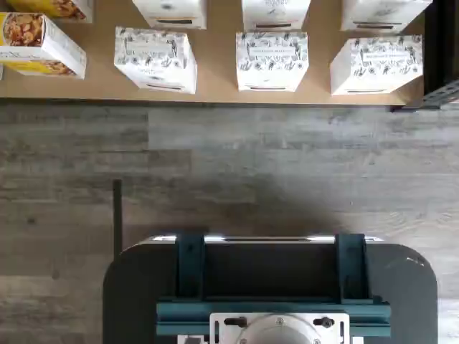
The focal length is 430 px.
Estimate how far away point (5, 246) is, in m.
1.00
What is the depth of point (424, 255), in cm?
97.2
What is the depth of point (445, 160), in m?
0.97
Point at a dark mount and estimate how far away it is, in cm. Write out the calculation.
Position in the image: (272, 287)
Opposite edges: (102, 287), (436, 287)
Apparent span = 436 - 102 = 334 px
Physical span: about 49.8 cm
Depth = focal length * physical span / apparent span = 430 * 49.8 / 334 = 64.1 cm
